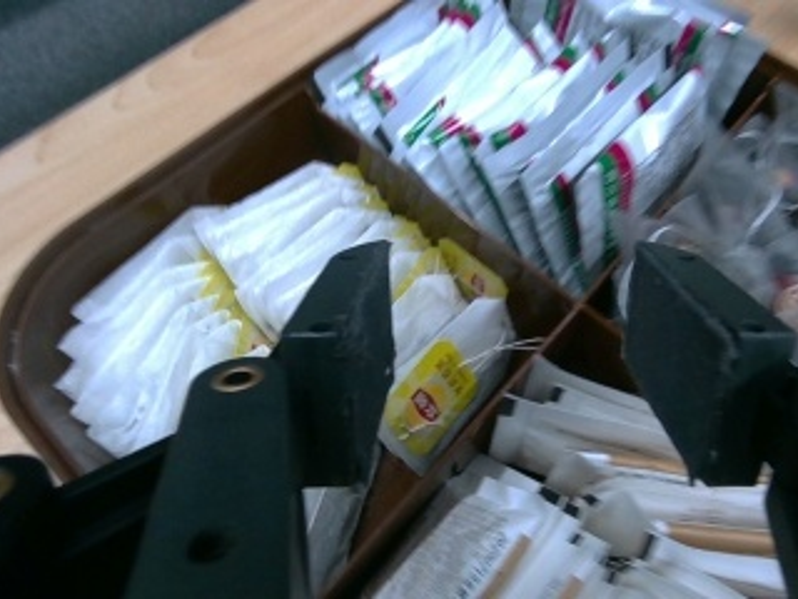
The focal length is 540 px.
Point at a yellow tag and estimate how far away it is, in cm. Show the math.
Pixel: (427, 400)
Edges: (397, 435), (463, 363)
Apparent span = √((463 - 397)² + (435 - 363)²) = 98 px
Real span ≈ 3.0 cm
Depth = focal length × real span / apparent span = 540 × 3.0 / 98 = 16.5 cm
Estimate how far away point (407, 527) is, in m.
0.15
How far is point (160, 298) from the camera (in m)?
0.17
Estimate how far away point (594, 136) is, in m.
0.18
